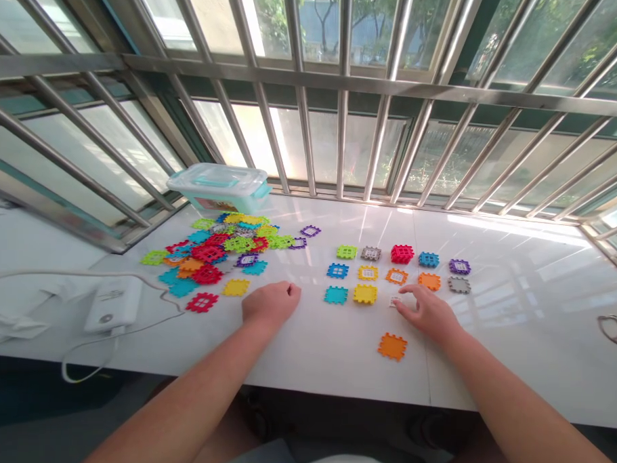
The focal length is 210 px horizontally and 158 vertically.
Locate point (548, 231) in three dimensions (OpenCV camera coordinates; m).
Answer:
(0.920, -0.005, 0.621)

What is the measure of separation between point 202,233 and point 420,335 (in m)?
0.664

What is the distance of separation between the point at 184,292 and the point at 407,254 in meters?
0.551

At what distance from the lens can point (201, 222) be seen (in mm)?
747

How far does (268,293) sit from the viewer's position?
46.7 cm

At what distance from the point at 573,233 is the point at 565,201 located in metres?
0.161

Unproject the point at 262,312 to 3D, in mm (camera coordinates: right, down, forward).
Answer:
(-82, 207, 426)

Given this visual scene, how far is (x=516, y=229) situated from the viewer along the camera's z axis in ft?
2.145

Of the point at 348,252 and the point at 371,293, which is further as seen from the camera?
the point at 348,252

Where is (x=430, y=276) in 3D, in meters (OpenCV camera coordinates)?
(0.315, 0.155, 0.480)

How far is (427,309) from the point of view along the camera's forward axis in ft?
1.178

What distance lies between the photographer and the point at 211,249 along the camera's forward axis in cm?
62.3

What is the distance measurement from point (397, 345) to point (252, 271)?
15.85 inches

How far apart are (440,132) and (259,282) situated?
0.712m

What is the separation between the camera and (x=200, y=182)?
71.2cm

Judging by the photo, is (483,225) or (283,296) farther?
(483,225)

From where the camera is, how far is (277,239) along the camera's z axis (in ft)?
2.107

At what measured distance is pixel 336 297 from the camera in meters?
0.483

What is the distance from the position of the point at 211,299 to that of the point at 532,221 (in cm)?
109.4

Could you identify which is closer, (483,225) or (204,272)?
(204,272)

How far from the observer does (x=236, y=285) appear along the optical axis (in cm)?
55.0
